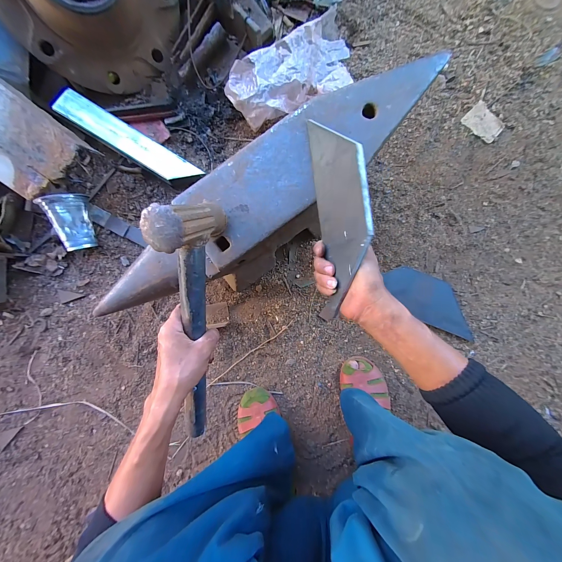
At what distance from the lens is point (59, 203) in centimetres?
51.6

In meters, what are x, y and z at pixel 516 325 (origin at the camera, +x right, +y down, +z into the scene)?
(0.513, 0.096, 0.514)

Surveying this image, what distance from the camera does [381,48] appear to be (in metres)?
0.538

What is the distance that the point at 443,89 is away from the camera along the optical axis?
0.523 meters

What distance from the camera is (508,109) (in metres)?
0.515

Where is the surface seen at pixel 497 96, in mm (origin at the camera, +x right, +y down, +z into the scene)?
(472, -402, 515)

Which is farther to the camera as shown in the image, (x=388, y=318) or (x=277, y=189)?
(x=277, y=189)

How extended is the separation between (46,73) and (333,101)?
62.3cm

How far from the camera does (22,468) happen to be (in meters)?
0.594

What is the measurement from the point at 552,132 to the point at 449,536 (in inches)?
30.94

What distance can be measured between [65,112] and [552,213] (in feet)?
3.494

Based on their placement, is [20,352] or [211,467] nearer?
[211,467]

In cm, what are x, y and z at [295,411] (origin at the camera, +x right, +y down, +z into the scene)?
(3.4, 30.2, 54.8)

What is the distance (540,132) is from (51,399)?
4.205 ft

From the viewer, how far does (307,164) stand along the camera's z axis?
35.5 cm

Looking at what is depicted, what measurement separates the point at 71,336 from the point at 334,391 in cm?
63.4

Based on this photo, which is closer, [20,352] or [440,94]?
[440,94]

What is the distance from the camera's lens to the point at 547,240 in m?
0.511

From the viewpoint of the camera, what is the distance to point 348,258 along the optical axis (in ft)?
0.954

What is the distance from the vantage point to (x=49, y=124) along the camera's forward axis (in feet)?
1.400

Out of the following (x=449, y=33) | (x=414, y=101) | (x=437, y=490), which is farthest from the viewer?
(x=449, y=33)

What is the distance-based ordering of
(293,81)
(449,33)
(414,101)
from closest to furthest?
(414,101) → (293,81) → (449,33)

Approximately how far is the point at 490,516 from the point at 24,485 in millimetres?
969
